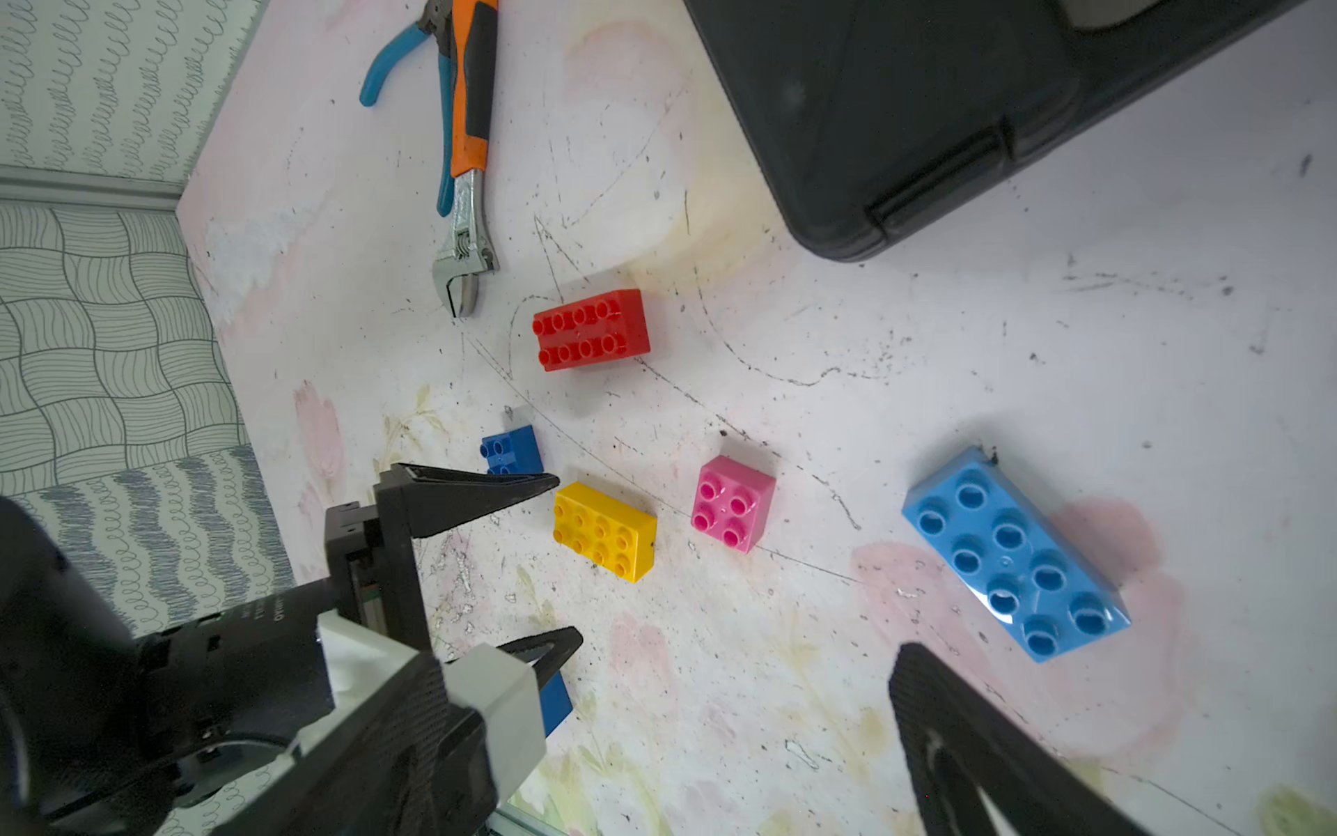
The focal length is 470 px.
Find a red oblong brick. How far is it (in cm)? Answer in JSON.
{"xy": [592, 329], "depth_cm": 24.7}
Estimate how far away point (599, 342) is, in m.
0.246
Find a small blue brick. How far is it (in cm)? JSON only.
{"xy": [512, 451], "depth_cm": 30.5}
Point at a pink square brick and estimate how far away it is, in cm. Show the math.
Position in the image: (732, 504)
Opposite edges: (716, 538), (747, 465)
Size in the image = sqrt((747 - 716)^2 + (538 - 465)^2) = 79 px
Physical size: about 3.6 cm
Distance = focal length * physical size / size in the image = 470 * 3.6 / 79 = 21.4 cm
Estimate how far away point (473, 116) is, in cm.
27.2
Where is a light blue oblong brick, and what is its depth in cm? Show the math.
Position in the image: (1013, 554)
Opposite edges: (976, 596), (1054, 526)
Size in the image = sqrt((1054 - 976)^2 + (596 - 526)^2) = 105 px
Physical size: about 3.4 cm
Distance = focal length * physical size / size in the image = 470 * 3.4 / 105 = 15.2 cm
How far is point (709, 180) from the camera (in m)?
0.214
